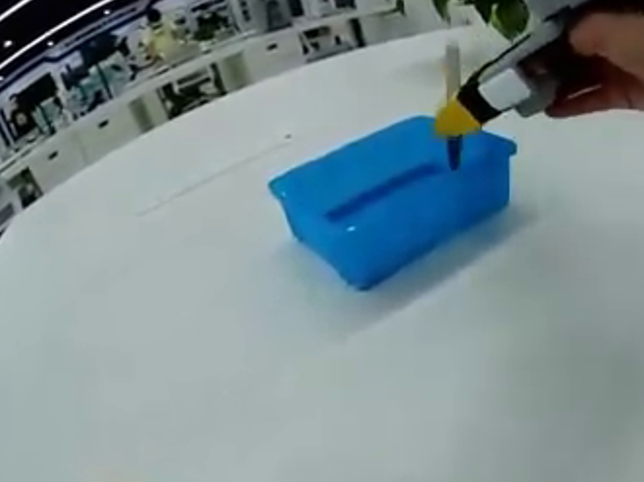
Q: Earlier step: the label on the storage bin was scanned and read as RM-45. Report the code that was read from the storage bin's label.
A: RM-45
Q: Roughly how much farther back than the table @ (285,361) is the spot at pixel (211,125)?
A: 54.2 cm.
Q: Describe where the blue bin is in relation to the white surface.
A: The blue bin is on top of the white surface.
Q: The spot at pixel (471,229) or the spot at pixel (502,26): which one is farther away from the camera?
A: The spot at pixel (502,26).
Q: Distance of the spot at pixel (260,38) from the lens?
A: 251.9 cm.
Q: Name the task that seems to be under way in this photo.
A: Placing an object into a container
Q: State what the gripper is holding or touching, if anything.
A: A slim, dark-tipped, pen-like object
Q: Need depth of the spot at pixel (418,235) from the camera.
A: 27.6 cm.
